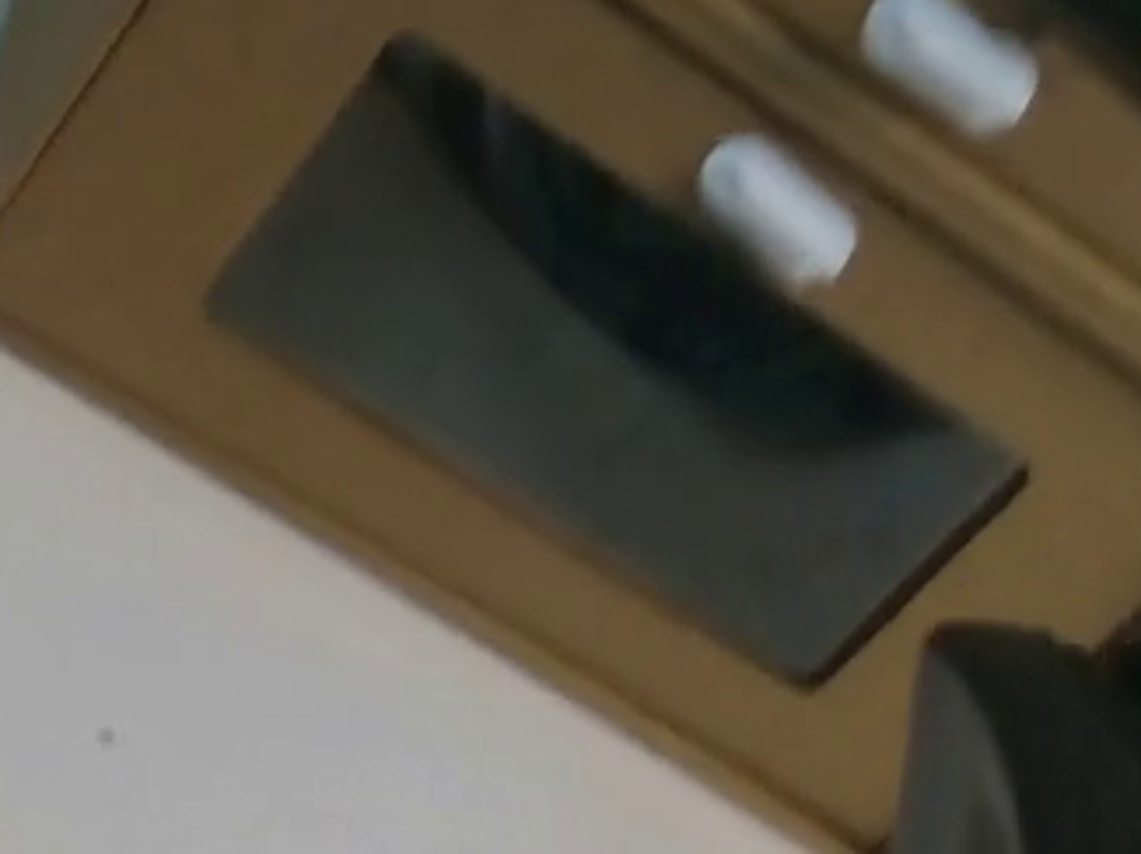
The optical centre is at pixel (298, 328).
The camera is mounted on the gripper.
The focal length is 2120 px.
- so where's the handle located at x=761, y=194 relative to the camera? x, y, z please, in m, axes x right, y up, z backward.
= 0.087, 0.026, -0.403
